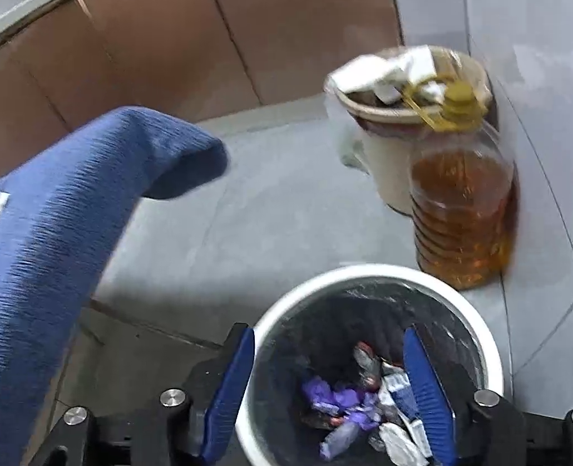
<question>Tell me the distance from the viewpoint to the white-rimmed trash bin at x=483, y=327. Answer in millimeters.</question>
<answer>258 mm.</answer>
<question>Is the surface at x=526, y=350 in excess of 800 mm from the lens? Write 1 for yes and 0 for no.</question>
<answer>0</answer>
<question>how far away is the beige bin at x=388, y=155 from the camera in this shot
Answer in millimeters.</question>
<answer>561 mm.</answer>
<question>In this photo, does the blue tablecloth at x=33, y=254 lie less than 400 mm from the point the shot was taken from? Write 1 for yes and 0 for no.</question>
<answer>1</answer>
<question>Need depth of the surface at x=507, y=97 from the camera. Answer in millimeters.</question>
<answer>385 mm.</answer>
<question>What's nearer the camera in this picture, the surface at x=221, y=271 or the surface at x=534, y=49?</question>
<answer>The surface at x=534, y=49.</answer>
